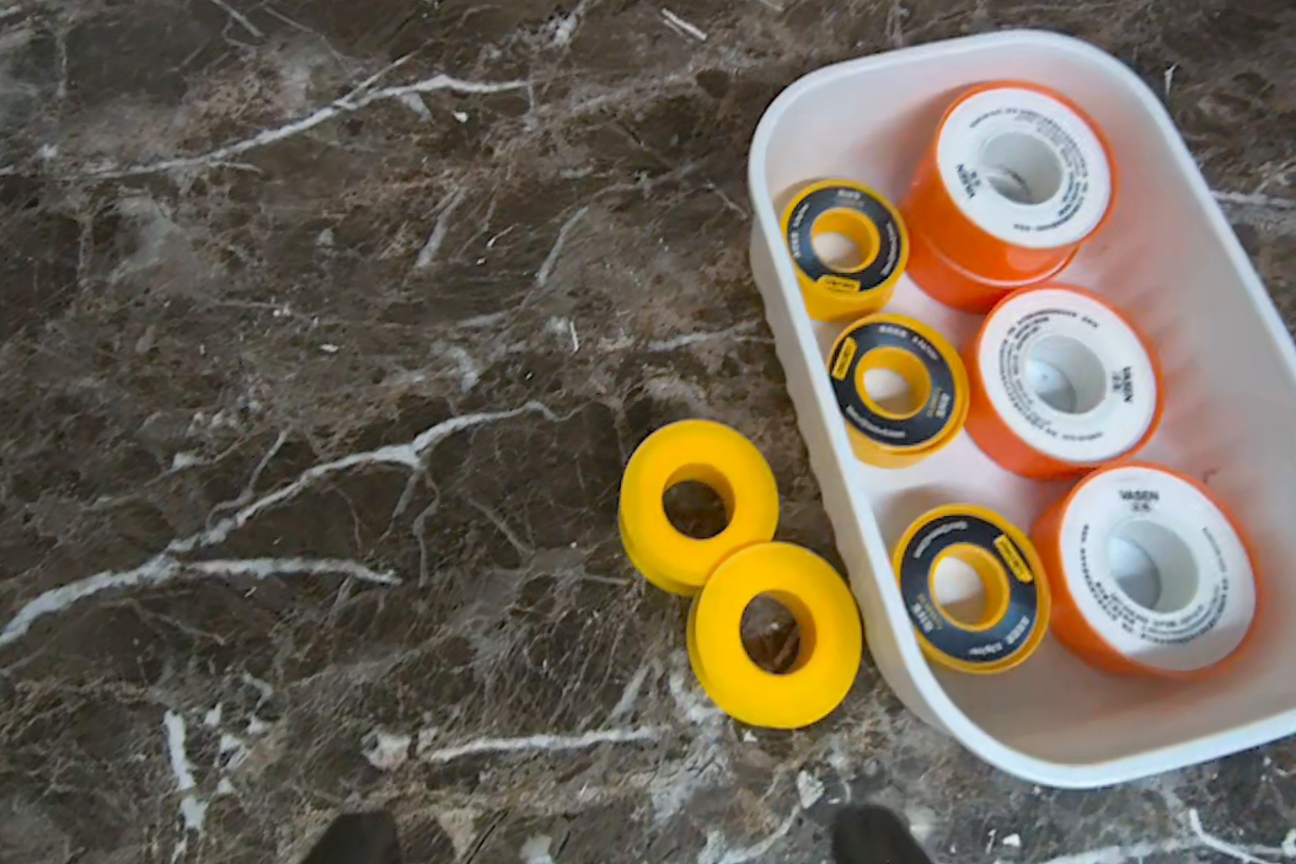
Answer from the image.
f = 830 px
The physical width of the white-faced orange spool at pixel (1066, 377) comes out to 7 centimeters.
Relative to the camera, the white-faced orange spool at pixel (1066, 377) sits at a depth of 33 centimeters.
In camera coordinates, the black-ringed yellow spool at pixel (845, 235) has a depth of 36 centimeters.
